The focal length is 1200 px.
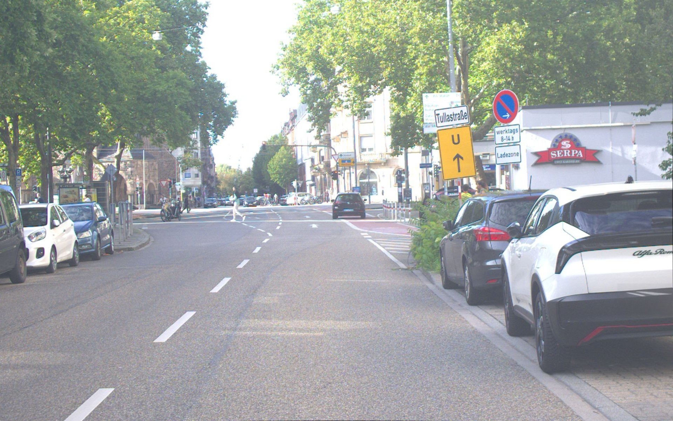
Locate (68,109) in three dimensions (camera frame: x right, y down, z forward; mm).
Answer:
(-15295, -5525, 69166)

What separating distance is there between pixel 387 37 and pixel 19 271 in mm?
36445

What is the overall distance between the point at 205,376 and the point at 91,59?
61.2 meters

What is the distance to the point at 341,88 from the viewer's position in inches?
2682

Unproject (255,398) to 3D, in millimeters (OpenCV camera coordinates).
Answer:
(-590, 1427, 9008)

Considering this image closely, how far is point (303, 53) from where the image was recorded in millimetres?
61509

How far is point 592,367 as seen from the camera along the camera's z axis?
31.5ft

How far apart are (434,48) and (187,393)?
1778 inches

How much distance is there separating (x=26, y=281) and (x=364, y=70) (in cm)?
3518

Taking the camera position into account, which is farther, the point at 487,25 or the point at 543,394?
the point at 487,25

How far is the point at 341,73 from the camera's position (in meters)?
60.9

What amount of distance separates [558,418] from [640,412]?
662 mm

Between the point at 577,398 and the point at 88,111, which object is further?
the point at 88,111

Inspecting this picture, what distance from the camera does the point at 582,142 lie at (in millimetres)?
47014

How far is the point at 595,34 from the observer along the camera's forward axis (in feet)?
177

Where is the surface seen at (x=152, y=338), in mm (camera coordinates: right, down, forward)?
(-1927, 1395, 12751)

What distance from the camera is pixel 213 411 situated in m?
8.32

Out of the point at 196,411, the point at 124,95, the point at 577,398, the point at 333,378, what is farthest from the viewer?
the point at 124,95

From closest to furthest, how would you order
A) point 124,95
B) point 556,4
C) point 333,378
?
point 333,378
point 556,4
point 124,95

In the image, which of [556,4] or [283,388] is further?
[556,4]

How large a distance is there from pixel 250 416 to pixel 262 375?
1744mm

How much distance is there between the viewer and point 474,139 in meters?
20.9

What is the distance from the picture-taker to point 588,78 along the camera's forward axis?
56375 millimetres
